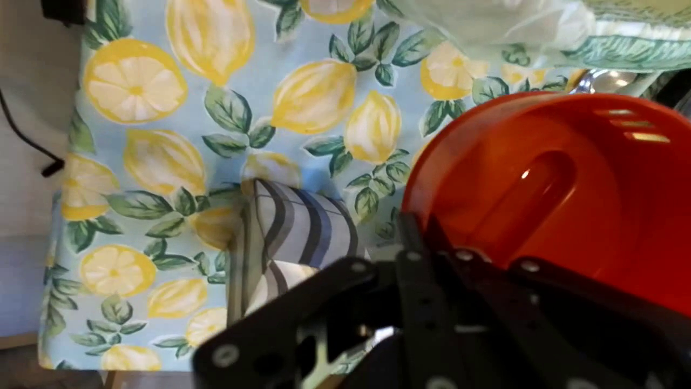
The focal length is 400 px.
depth of the spot at pixel <29, 218> -> 116.8 cm
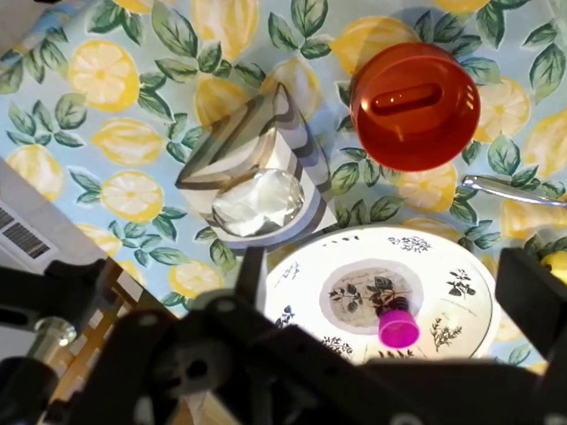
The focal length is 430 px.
depth of the spot at pixel <81, 178> -> 54.8 cm
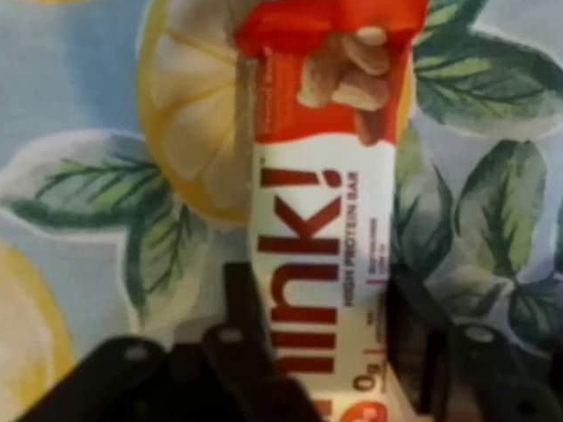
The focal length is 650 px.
depth of the spot at pixel <317, 223> -> 15.5 cm
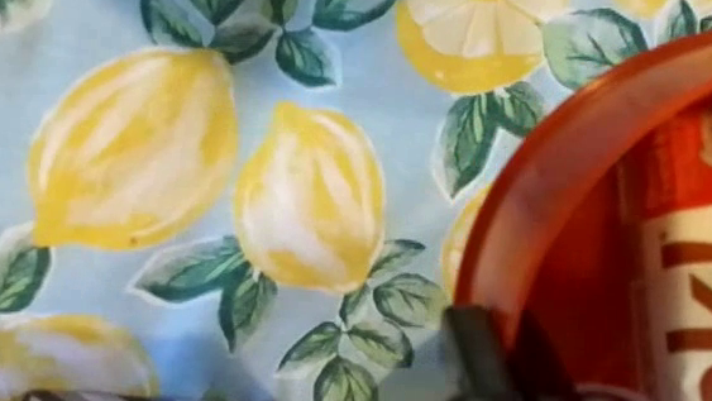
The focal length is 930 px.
depth of the spot at pixel <400, 86> -> 38.2 cm
